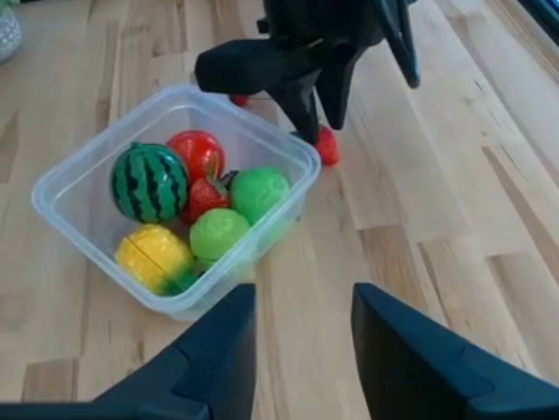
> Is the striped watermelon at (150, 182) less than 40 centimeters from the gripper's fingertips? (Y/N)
Y
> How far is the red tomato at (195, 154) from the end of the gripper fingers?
300 millimeters
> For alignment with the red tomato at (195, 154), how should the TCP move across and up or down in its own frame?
left: 70 millimeters, down: 33 millimeters
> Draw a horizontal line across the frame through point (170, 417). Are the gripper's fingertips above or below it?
above
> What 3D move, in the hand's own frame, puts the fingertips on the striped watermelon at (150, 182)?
left: 101 millimeters, down: 47 millimeters, forward: 260 millimeters
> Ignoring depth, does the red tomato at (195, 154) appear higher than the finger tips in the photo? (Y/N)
Y
